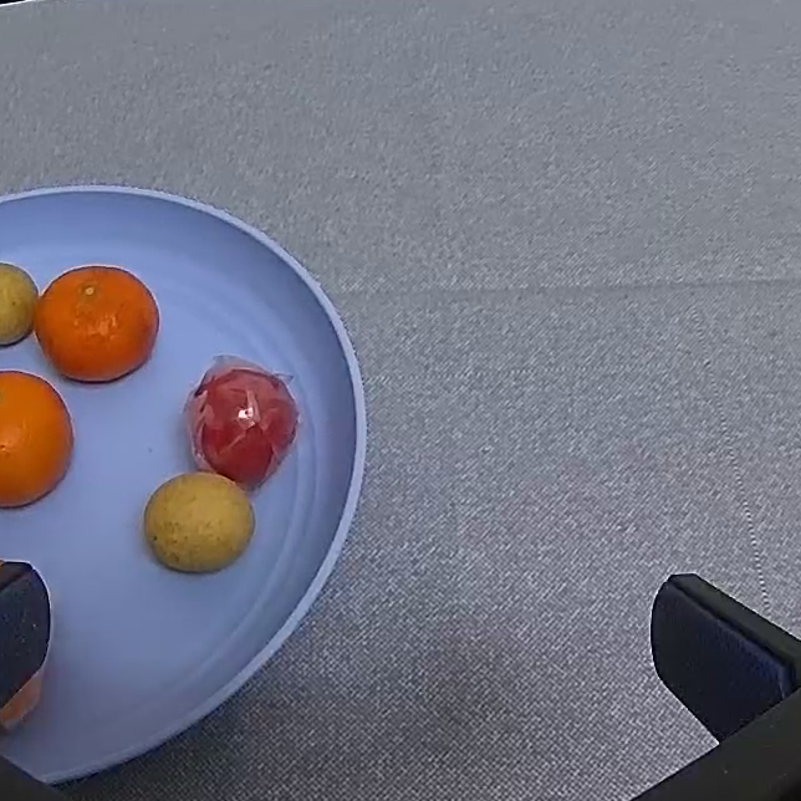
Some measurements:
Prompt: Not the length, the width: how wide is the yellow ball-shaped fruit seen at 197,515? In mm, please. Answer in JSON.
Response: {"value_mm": 29}

